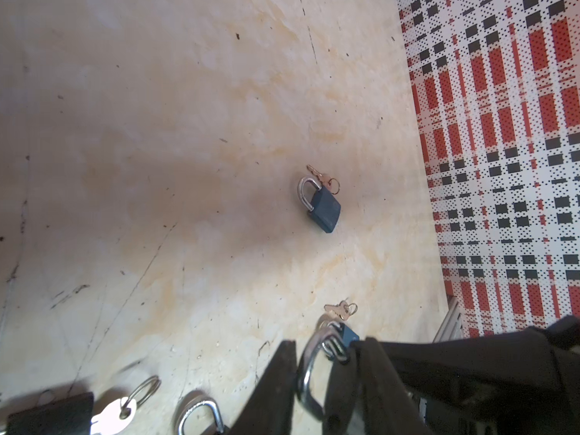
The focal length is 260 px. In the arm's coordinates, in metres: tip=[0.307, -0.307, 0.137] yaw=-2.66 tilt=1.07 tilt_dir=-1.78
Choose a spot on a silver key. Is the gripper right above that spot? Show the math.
Silver key: at (108, 424)
Going straight down, the gripper lands at: (180, 325)
Error right in the picture ≈ -0.030 m
Error up in the picture ≈ -0.042 m
Picture right, in the arm's axes = (cos(yaw), sin(yaw)) = (cos(-2.66), sin(-2.66)) = (-0.886, -0.463)
Picture up, in the arm's axes = (-sin(yaw), cos(yaw)) = (0.463, -0.886)
Move = error right × picture right + error up × picture up = -0.030 × (-0.886, -0.463) + (-0.042) × (0.463, -0.886) = (0.007, 0.051) m
New position = tip + move = (0.307, -0.307) + (0.007, 0.051) = (0.314, -0.256) m
Length of the move = √(0.007² + 0.051²) = 0.051 m
Lined up (within 0.02 m)? 0.051 ≥ 0.02, so no
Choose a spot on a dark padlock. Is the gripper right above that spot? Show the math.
Dark padlock: at (324, 210)
Going straight down, the gripper lands at: (180, 325)
Error right in the picture ≈ 0.124 m
Error up in the picture ≈ 0.098 m
Picture right, in the arm's axes = (cos(yaw), sin(yaw)) = (cos(-2.66), sin(-2.66)) = (-0.886, -0.463)
Picture up, in the arm's axes = (-sin(yaw), cos(yaw)) = (0.463, -0.886)
Move = error right × picture right + error up × picture up = 0.124 × (-0.886, -0.463) + 0.098 × (0.463, -0.886) = (-0.064, -0.144) m
New position = tip + move = (0.307, -0.307) + (-0.064, -0.144) = (0.243, -0.451) m
Length of the move = √((-0.064)² + (-0.144)²) = 0.158 m
Lined up (within 0.02 m)? 0.158 ≥ 0.02, so no
